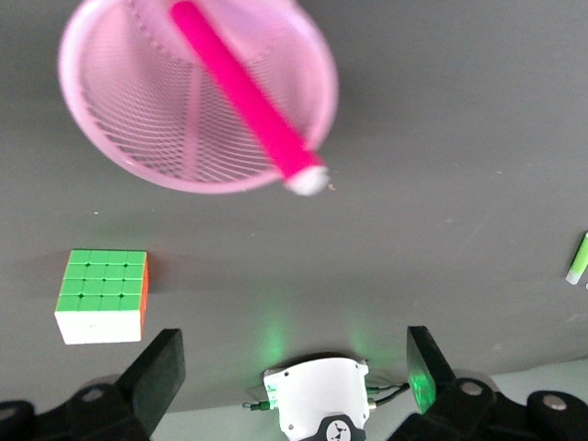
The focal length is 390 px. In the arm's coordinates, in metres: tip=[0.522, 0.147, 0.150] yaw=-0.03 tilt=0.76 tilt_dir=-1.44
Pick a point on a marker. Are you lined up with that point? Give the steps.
Marker: pixel (238, 93)
Where the gripper would land if lowered straight down: (269, 132)
Gap right in the image ≈ -0.009 m
Gap up in the image ≈ 0.090 m
Image right, in the arm's axes = (cos(yaw), sin(yaw)) = (cos(-0.03), sin(-0.03)) = (1.000, -0.030)
Image up, in the arm's axes = (-sin(yaw), cos(yaw)) = (0.030, 1.000)
Move = gap right * image right + gap up * image up = -0.009 * (1.000, -0.030) + 0.090 * (0.030, 1.000) = (-0.006, 0.090) m
Target = tip + move = (0.522, 0.147) + (-0.006, 0.090) = (0.516, 0.237) m
Distance to move = sqrt((-0.006)^2 + 0.090^2) = 0.090 m
Lined up (within 0.02 m)? 0.090 >= 0.02, so no
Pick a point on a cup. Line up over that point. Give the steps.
Cup: pixel (129, 133)
Where the gripper would land if lowered straight down: (269, 132)
Gap right in the image ≈ -0.055 m
Gap up in the image ≈ 0.070 m
Image right, in the arm's axes = (cos(yaw), sin(yaw)) = (cos(-0.03), sin(-0.03)) = (1.000, -0.030)
Image up, in the arm's axes = (-sin(yaw), cos(yaw)) = (0.030, 1.000)
Move = gap right * image right + gap up * image up = -0.055 * (1.000, -0.030) + 0.070 * (0.030, 1.000) = (-0.053, 0.072) m
Target = tip + move = (0.522, 0.147) + (-0.053, 0.072) = (0.469, 0.219) m
Distance to move = sqrt((-0.053)^2 + 0.072^2) = 0.089 m
Lined up before the move (within 0.02 m)? 0.089 >= 0.02, so no
